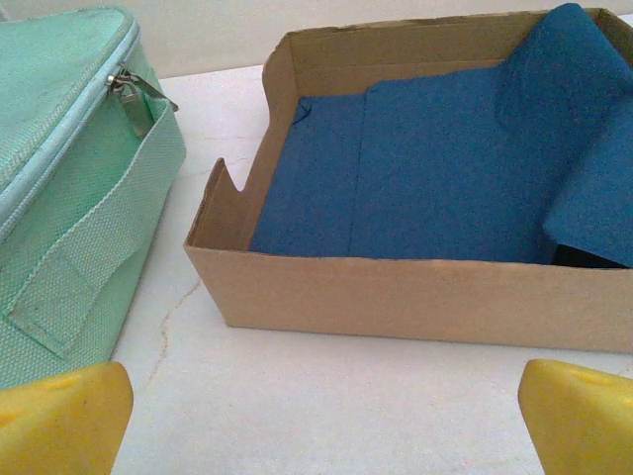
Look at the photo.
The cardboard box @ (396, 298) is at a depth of 14 centimeters.
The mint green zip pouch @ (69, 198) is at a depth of 16 centimeters.
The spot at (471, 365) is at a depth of 16 centimeters.
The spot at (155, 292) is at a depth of 21 centimeters.
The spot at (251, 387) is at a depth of 17 centimeters.
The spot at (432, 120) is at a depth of 26 centimeters.
